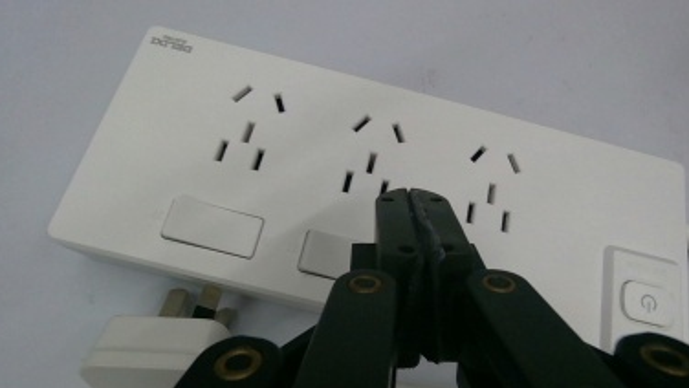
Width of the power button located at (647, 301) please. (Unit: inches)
Around 0.5 inches
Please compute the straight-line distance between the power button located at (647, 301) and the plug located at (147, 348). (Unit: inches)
Around 6.1 inches
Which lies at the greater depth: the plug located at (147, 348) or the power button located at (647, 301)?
The power button
